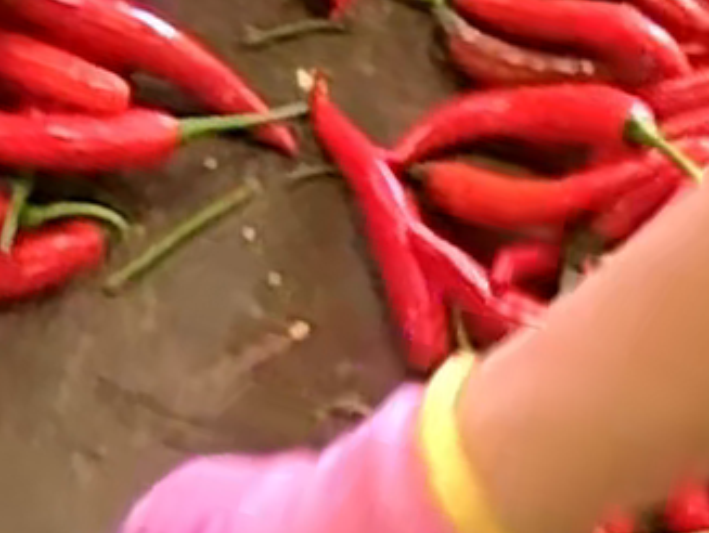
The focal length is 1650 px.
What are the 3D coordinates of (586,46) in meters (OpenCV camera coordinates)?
(0.086, -0.082, 0.609)

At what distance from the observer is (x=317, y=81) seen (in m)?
0.625

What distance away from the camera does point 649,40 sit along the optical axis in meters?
0.598

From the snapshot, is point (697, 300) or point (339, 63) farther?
point (339, 63)

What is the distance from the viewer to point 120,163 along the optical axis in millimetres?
595

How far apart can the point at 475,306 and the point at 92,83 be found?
0.531 ft

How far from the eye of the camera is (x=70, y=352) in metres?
0.591

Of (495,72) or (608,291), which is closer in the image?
(608,291)

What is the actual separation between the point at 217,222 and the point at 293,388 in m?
0.073

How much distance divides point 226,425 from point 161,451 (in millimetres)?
24

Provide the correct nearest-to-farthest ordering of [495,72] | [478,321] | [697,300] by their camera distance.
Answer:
1. [697,300]
2. [478,321]
3. [495,72]

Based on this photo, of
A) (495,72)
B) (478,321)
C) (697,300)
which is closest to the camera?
(697,300)

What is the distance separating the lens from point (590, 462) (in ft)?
1.233

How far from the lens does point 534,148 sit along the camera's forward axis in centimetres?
59.6

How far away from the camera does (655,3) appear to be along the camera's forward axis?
2.032 feet

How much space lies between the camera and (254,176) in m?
0.611

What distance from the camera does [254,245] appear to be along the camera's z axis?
603mm

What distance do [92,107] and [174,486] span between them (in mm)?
195

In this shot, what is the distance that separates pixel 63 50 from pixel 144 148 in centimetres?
5.2

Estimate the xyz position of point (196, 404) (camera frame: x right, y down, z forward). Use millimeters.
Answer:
(-56, 48, 581)

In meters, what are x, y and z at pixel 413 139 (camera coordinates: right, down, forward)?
(0.022, -0.047, 0.611)

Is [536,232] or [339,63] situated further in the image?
[339,63]

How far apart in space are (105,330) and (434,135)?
14.0cm
